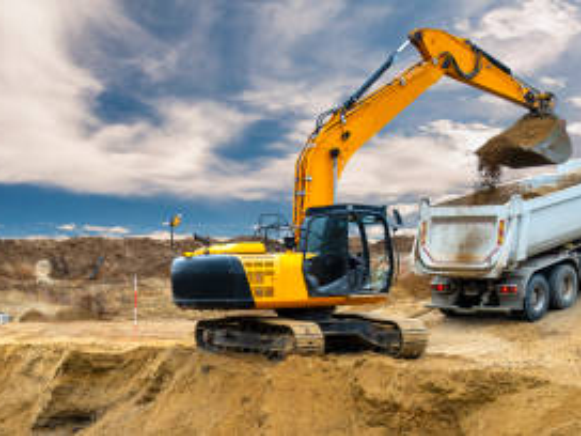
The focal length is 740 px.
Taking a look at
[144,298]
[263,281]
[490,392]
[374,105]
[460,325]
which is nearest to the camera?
[490,392]

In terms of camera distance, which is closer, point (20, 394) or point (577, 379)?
point (577, 379)

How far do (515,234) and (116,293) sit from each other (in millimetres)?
16614

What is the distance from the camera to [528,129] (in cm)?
1433

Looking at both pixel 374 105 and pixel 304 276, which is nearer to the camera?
pixel 304 276

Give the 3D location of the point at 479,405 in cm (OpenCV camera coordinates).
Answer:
(175, 175, 719)

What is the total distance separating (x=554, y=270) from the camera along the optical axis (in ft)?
46.1

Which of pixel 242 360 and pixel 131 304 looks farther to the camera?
pixel 131 304

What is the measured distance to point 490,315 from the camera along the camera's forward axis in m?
14.3

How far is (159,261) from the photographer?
33.6 metres

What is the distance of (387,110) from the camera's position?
12092mm

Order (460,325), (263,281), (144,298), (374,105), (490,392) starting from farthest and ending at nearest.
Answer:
(144,298), (460,325), (374,105), (263,281), (490,392)

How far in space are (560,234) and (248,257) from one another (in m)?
7.20

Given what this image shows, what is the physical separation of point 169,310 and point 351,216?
14352 millimetres

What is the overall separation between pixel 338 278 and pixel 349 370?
4.82 ft

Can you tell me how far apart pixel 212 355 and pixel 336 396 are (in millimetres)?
2303

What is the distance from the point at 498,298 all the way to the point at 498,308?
233 millimetres

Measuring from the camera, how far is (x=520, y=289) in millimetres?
13101

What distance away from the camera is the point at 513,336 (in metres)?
12.9

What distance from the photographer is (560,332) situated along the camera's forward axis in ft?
42.8

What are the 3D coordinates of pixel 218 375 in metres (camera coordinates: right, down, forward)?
(-0.91, 1.99, 9.29)

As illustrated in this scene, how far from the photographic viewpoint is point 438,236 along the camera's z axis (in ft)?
45.2

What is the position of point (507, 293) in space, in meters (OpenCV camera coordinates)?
(3.66, 1.30, 13.17)
